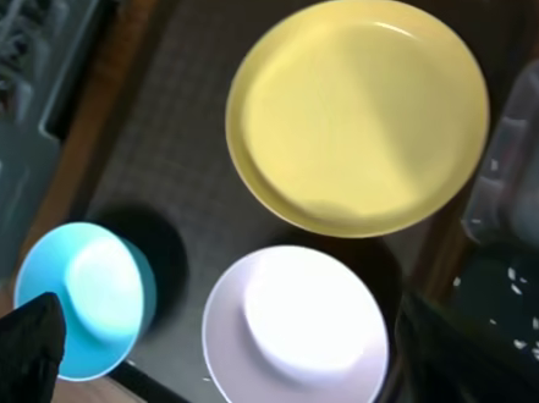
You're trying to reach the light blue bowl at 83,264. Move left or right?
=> I'm going with left.
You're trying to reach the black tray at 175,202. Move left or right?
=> I'm going with left.
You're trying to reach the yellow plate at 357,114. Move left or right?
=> I'm going with right.
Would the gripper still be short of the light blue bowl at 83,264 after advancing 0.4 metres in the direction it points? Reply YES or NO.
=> NO.
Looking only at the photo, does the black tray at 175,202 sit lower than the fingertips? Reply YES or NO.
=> NO.
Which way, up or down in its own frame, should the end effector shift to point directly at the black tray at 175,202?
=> The gripper should go down.
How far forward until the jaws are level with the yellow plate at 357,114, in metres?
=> Estimated 0.232 metres.
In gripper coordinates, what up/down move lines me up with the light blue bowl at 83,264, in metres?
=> Go 0.146 metres down.
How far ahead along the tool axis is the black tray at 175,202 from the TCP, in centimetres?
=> Looks like 23.5 centimetres.
